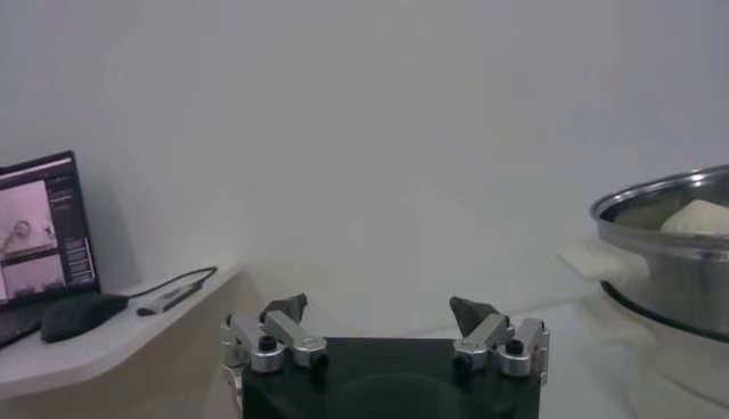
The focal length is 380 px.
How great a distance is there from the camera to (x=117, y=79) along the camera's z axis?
661 millimetres

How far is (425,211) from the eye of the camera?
2.123ft

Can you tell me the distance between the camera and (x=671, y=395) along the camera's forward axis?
309 mm

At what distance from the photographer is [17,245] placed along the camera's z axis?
2.114ft

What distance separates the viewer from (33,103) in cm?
68.3

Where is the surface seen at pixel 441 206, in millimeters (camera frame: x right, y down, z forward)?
(129, -8, 644)

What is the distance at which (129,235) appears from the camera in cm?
70.1

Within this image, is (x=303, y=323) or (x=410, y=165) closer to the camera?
(x=410, y=165)

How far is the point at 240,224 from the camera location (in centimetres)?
67.9

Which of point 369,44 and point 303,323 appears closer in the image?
point 369,44

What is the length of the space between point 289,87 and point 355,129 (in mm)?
133

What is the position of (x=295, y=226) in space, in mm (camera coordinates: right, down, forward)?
(-126, 27, 670)

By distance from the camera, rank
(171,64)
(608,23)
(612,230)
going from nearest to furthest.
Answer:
(612,230) → (608,23) → (171,64)

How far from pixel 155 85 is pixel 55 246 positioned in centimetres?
32.5

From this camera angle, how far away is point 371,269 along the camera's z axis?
0.67 meters

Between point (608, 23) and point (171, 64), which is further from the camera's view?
point (171, 64)

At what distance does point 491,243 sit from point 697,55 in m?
0.42

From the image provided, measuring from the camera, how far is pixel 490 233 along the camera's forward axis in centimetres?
64.4

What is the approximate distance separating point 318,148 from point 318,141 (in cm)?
1.2

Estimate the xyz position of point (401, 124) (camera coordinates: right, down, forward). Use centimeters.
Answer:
(5.9, -14.5, 62.9)

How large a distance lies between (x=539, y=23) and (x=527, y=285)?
16.97 inches

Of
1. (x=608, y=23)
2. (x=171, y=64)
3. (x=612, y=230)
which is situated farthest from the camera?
(x=171, y=64)

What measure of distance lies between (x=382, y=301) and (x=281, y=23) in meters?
0.51
